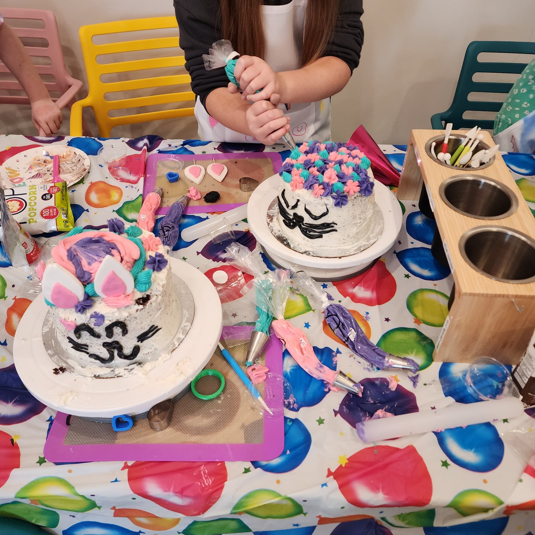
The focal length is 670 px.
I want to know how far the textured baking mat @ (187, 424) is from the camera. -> 879 millimeters
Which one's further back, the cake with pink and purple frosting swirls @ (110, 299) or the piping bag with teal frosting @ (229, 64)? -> the piping bag with teal frosting
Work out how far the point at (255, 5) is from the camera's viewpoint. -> 1141 millimeters
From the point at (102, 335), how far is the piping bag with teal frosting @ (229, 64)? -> 494 millimeters
